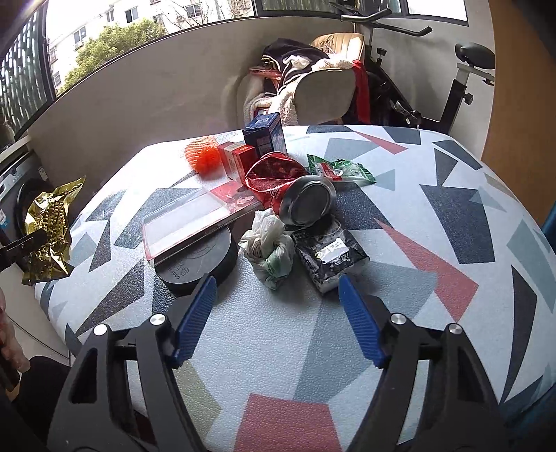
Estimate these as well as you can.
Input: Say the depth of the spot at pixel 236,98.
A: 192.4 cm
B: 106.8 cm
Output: B
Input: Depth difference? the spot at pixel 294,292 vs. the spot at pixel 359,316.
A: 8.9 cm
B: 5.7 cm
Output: A
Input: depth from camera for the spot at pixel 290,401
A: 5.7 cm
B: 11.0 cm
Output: B
